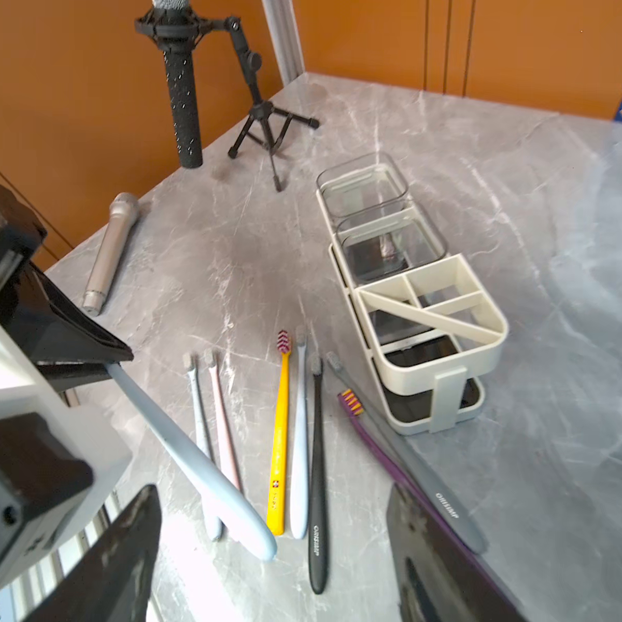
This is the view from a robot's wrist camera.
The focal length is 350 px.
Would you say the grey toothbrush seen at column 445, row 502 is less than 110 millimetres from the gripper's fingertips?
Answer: no
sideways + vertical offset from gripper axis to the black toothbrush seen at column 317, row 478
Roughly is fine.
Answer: 4 centimetres to the right, 17 centimetres down
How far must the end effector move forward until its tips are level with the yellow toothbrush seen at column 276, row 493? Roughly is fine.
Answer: 14 centimetres
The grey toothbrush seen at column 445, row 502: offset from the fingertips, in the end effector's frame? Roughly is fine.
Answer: 13 centimetres to the right, 16 centimetres down, 11 centimetres forward
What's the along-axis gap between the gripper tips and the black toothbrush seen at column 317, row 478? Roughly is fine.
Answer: 14 centimetres
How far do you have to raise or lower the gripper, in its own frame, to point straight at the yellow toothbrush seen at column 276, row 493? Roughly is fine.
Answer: 18 centimetres down
